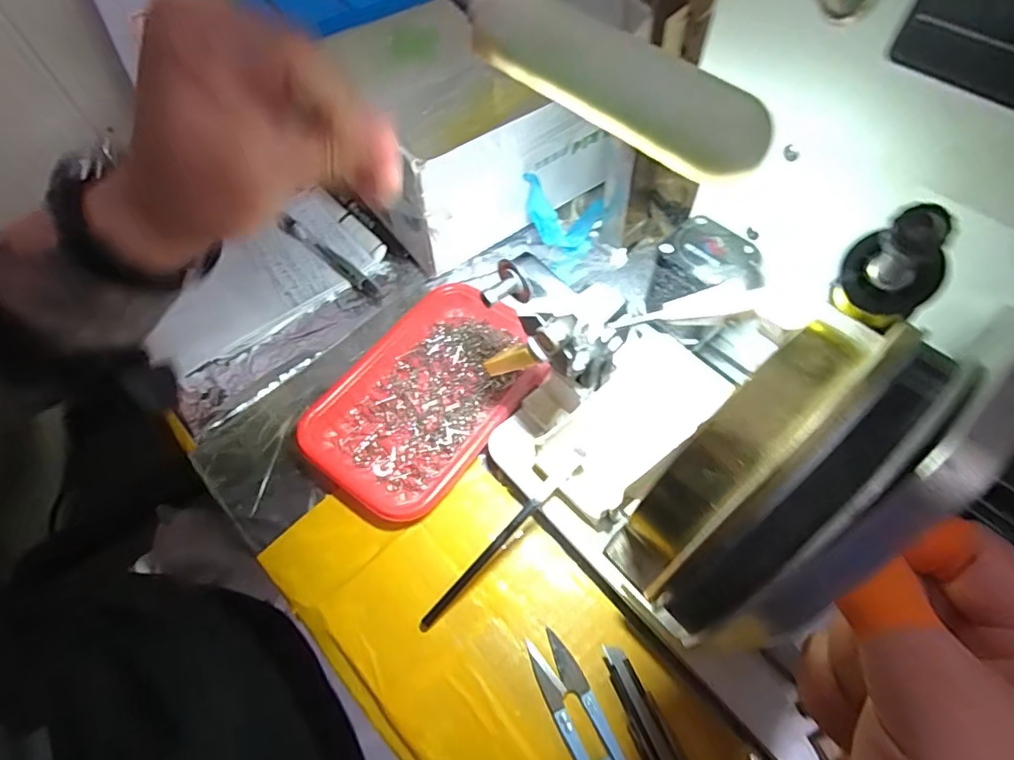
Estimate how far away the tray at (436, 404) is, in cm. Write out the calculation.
Edge pixels: (332, 491), (513, 310)
Actual size parallel to the image plane ≈ 17.4 cm
Apparent size = √((513 - 332)² + (491 - 310)²) = 256 px
Focal length ≈ 530 px
Depth = focal length · actual size / apparent size = 530 · 17.4 / 256 = 36.0 cm
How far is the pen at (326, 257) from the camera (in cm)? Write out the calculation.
Edge pixels: (281, 217), (379, 299)
Actual size parallel to the image plane ≈ 10.4 cm
Apparent size = √((379 - 281)² + (299 - 217)²) = 128 px
Depth = focal length · actual size / apparent size = 530 · 10.4 / 128 = 43.1 cm
